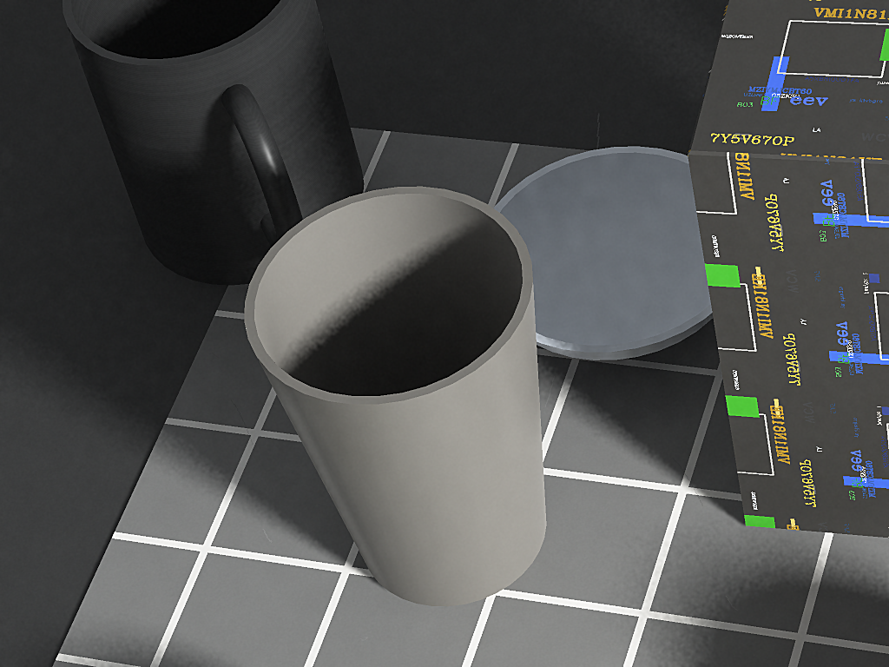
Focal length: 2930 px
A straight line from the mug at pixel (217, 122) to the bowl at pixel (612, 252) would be 141 mm long.
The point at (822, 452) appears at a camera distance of 873 mm.
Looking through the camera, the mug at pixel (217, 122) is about 961 mm away.
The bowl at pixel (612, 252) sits 992 mm from the camera.
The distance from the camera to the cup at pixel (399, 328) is 907 mm.
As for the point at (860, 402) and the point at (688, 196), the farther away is the point at (688, 196).
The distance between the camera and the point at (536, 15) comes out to 1086 mm.
